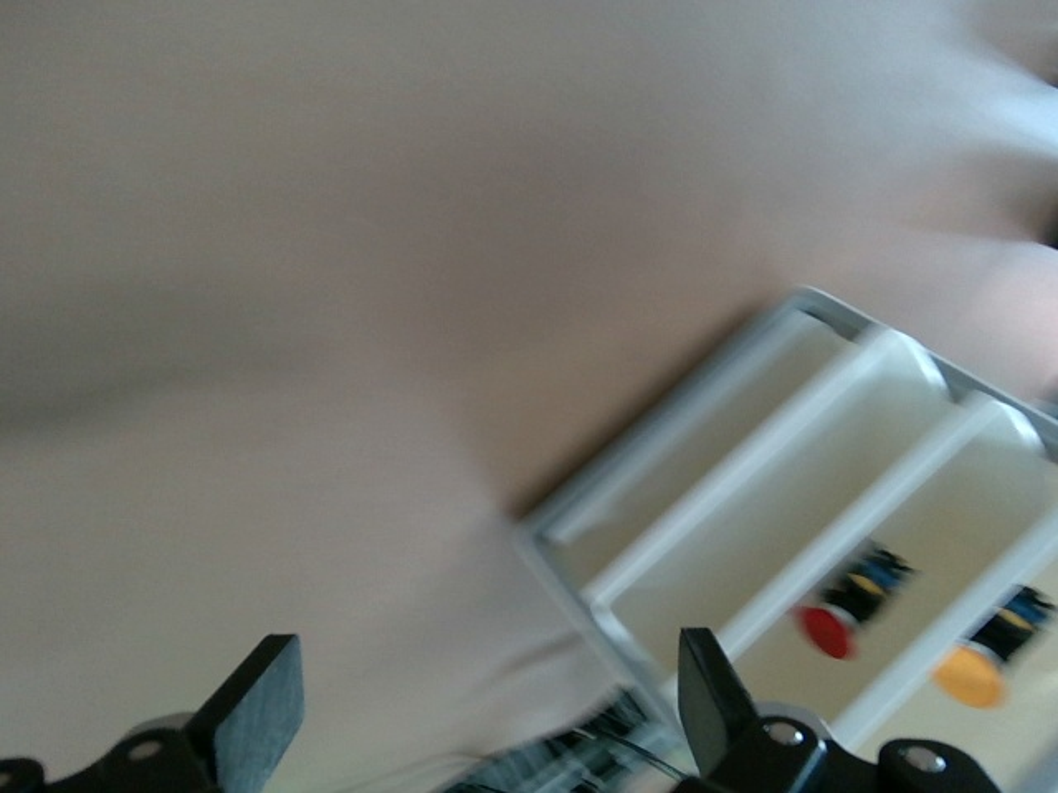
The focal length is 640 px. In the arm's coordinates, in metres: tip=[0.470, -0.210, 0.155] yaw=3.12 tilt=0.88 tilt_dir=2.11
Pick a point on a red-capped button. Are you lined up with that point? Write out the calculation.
Red-capped button: pixel (843, 613)
Where the gripper would land if lowered vertically: (289, 317)
Error right in the image: about 0.238 m
Error up in the image: about -0.232 m
Image right, in the arm's axes = (cos(yaw), sin(yaw)) = (cos(3.12), sin(3.12)) = (-1.000, 0.022)
Image up, in the arm's axes = (-sin(yaw), cos(yaw)) = (-0.022, -1.000)
Move = error right * image right + error up * image up = 0.238 * (-1.000, 0.022) + (-0.232) * (-0.022, -1.000) = (-0.233, 0.237) m
Target = tip + move = (0.470, -0.210) + (-0.233, 0.237) = (0.237, 0.027) m
Length of the move = sqrt((-0.233)^2 + 0.237^2) = 0.332 m
Lined up (within 0.02 m)? 0.332 >= 0.02, so no
